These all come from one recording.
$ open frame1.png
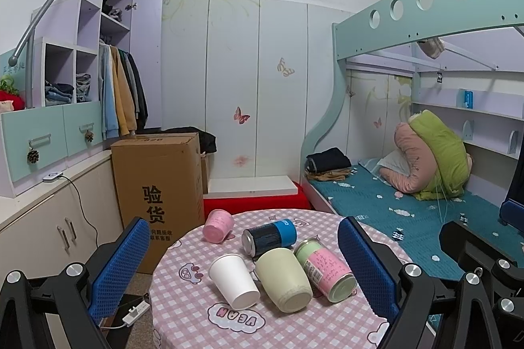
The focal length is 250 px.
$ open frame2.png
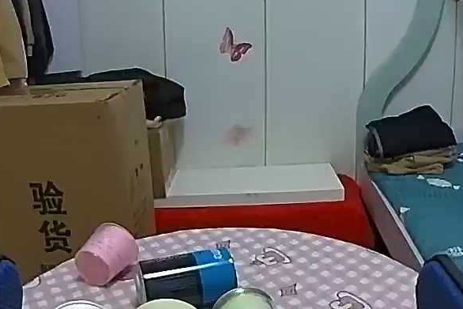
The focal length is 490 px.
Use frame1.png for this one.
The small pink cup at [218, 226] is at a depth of 56.2cm.
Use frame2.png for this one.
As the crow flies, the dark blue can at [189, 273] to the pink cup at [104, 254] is 13.4cm.
